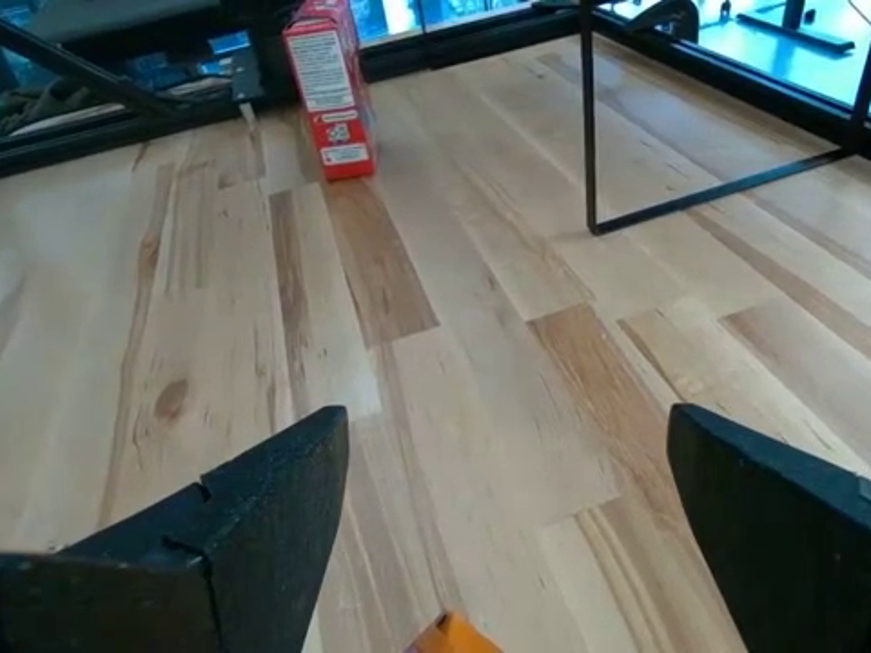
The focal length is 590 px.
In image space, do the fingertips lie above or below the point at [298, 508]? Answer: above
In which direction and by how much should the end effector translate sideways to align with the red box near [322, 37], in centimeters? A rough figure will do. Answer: left 11cm
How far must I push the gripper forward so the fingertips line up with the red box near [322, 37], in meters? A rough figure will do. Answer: 0.37m
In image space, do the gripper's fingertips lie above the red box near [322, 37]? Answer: no
